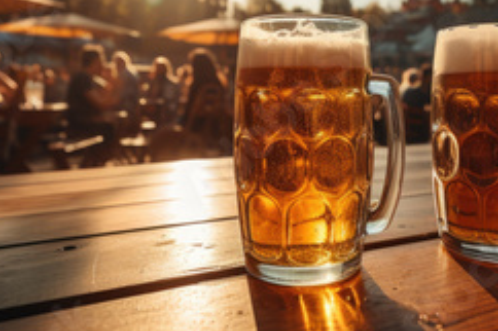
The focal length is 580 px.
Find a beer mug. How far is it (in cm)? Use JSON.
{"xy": [309, 146], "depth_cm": 40.2}
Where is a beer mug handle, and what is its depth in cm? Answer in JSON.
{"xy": [392, 153], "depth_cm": 41.0}
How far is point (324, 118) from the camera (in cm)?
40.4
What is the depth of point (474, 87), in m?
0.442
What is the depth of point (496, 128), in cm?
43.3
